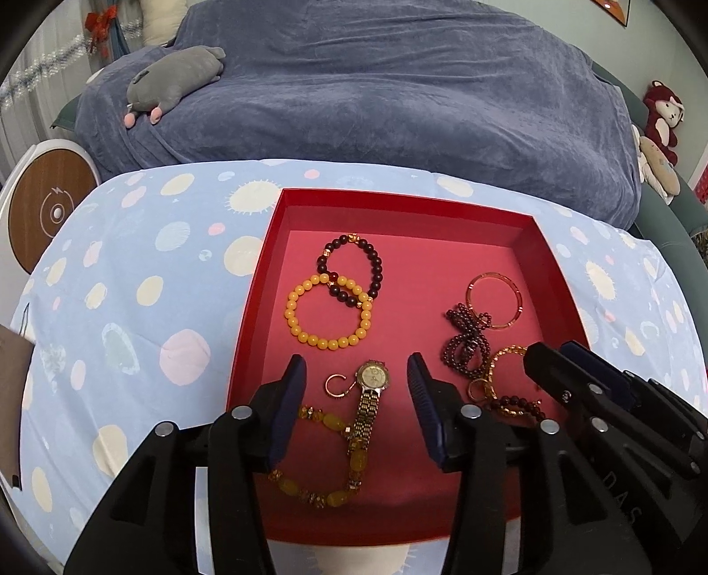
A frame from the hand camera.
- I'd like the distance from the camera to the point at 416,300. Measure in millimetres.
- It's 219 mm away.
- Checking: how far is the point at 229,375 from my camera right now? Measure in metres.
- Approximately 0.174 m.
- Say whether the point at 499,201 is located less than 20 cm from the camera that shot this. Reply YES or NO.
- NO
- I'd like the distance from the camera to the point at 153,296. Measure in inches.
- 8.1 in from the camera.
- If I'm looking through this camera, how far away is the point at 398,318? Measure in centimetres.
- Somewhere near 20.9 cm.
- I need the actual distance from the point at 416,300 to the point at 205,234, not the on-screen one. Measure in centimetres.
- Straight line: 21.6 cm.
